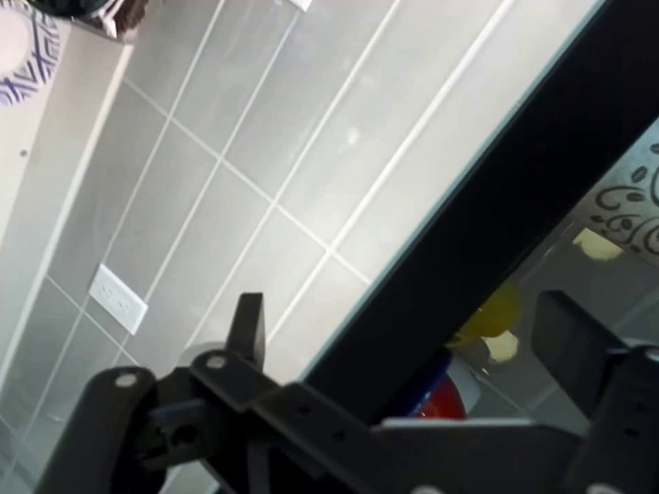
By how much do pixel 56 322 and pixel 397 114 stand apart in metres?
0.77

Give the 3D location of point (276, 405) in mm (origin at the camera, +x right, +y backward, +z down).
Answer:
(-10, -91, 29)

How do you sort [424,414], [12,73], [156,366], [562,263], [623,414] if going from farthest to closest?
[156,366], [12,73], [562,263], [424,414], [623,414]

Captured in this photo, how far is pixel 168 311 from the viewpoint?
862 mm

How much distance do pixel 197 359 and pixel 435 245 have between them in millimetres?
185

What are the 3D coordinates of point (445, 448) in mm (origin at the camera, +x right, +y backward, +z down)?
(20, -89, 35)

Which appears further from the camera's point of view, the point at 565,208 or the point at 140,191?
the point at 140,191

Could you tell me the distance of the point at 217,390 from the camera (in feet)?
0.34

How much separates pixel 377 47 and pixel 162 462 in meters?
0.60

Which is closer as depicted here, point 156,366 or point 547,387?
point 547,387

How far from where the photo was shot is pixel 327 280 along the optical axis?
74.9cm

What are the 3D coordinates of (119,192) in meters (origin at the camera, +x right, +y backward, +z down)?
(-0.352, -0.828, -0.091)

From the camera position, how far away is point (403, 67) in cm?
62.3

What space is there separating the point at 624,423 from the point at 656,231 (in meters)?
0.23

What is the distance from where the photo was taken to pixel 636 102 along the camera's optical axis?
9.23 inches

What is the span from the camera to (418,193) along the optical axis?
0.67 metres

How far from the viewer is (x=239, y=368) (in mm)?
111

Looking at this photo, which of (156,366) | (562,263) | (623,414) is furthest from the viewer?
(156,366)

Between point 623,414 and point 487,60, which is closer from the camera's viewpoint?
point 623,414

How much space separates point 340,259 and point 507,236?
0.47 metres

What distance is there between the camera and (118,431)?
0.09m

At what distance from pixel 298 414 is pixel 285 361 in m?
0.75

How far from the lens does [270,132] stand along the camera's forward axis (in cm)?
71.0
